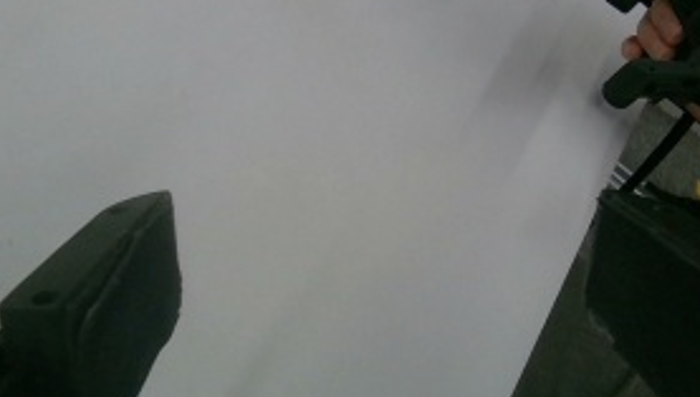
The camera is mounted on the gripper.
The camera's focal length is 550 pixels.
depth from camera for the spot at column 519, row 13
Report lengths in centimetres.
43.6 cm

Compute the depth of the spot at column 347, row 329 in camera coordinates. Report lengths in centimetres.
28.6 cm

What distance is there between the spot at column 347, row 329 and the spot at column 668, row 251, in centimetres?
22.0 cm

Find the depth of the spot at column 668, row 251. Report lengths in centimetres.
8.0 cm

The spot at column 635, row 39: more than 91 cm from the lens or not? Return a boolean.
false

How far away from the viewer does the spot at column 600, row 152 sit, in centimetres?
40.9 cm

